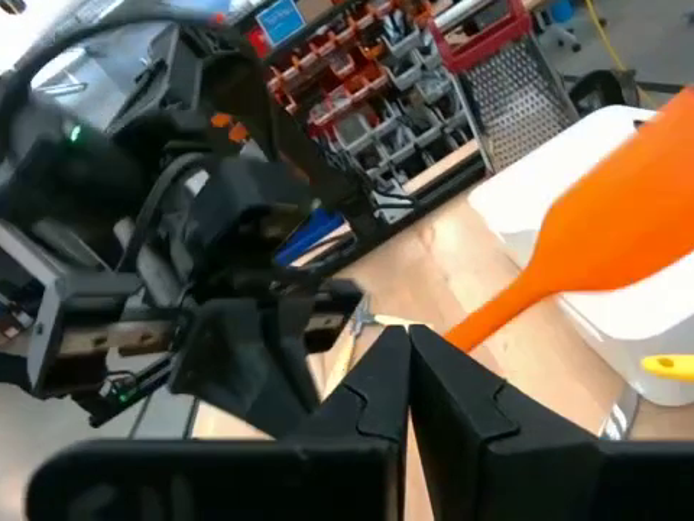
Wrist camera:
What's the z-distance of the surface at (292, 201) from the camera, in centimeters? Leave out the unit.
23.8
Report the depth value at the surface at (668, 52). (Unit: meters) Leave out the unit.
2.769
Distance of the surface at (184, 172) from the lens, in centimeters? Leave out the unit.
27.6
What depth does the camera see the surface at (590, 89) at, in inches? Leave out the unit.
28.7
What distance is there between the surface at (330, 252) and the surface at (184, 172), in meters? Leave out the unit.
0.575
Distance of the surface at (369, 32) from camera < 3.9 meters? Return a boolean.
True
